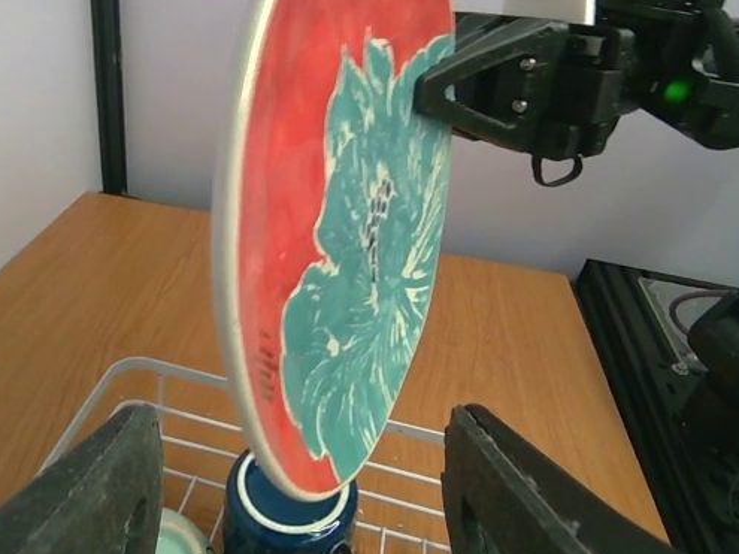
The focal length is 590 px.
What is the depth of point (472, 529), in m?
0.084
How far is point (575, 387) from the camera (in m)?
0.616
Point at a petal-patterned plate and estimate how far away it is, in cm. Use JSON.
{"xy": [332, 178], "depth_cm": 20.4}
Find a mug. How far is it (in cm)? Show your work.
Pixel: (282, 541)
Edges: (224, 518), (353, 518)
Apparent span = 353 − 224 = 129 px
Real span ≈ 7.8 cm
Distance from the camera = focal length × real span / apparent span = 590 × 7.8 / 129 = 35.7 cm
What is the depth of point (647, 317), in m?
0.728
